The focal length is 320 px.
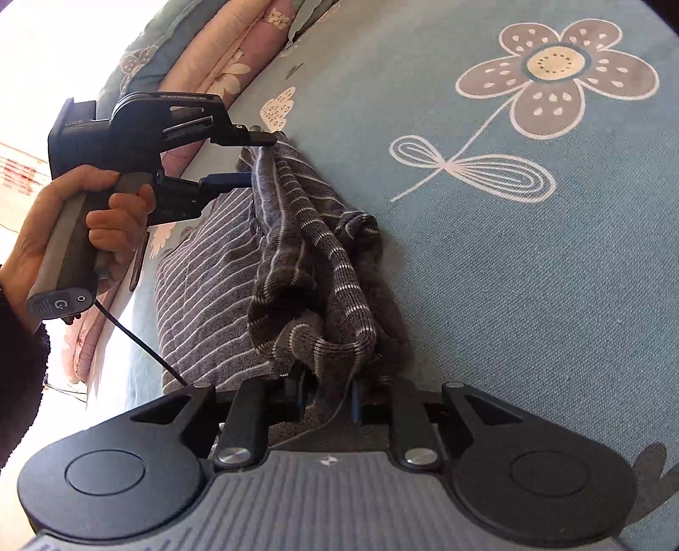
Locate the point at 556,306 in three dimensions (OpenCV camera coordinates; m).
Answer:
(0.100, 0.007, 0.113)

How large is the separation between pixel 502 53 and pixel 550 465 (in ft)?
0.881

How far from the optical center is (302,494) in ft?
0.155

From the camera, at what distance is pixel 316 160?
278 millimetres

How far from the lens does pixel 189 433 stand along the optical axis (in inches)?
2.52

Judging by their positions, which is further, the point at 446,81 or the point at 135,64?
the point at 135,64

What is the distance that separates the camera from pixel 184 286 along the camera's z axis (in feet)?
0.840

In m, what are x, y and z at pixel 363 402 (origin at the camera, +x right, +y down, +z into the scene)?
(0.010, 0.033, 0.090)

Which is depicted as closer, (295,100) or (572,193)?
(572,193)

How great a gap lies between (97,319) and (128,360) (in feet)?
1.992

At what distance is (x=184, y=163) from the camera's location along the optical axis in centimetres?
71.2

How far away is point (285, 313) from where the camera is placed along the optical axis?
0.149 metres

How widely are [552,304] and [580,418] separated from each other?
5.2 centimetres

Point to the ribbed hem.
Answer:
(323,335)

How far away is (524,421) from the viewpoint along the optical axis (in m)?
0.063

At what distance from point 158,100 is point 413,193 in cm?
18.8

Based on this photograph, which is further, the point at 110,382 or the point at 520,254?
the point at 110,382

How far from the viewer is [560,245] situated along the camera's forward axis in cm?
11.7
